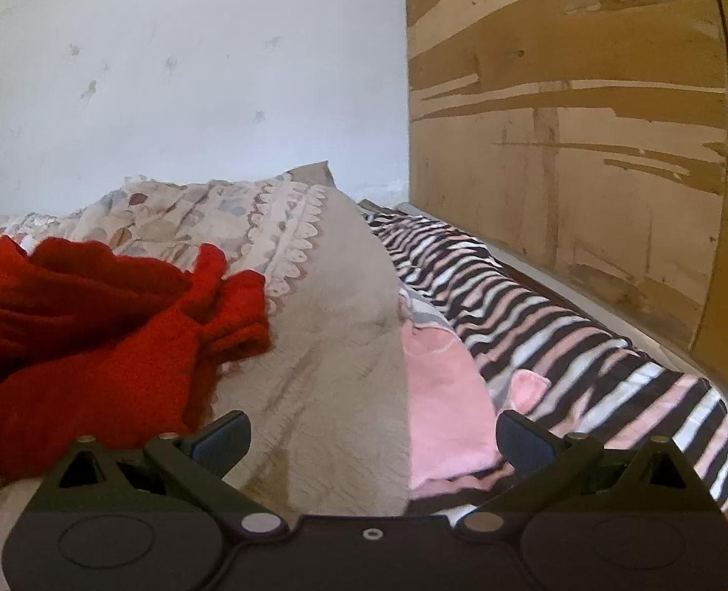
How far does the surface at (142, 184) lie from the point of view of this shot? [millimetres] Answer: 736 millimetres.
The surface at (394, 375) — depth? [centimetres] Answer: 24.4 centimetres.
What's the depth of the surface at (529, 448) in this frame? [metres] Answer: 0.096 metres.
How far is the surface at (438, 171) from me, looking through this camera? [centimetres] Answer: 124.1 centimetres.
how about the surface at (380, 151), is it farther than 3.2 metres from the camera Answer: No.
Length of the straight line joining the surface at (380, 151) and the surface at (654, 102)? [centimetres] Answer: 122.7 centimetres.
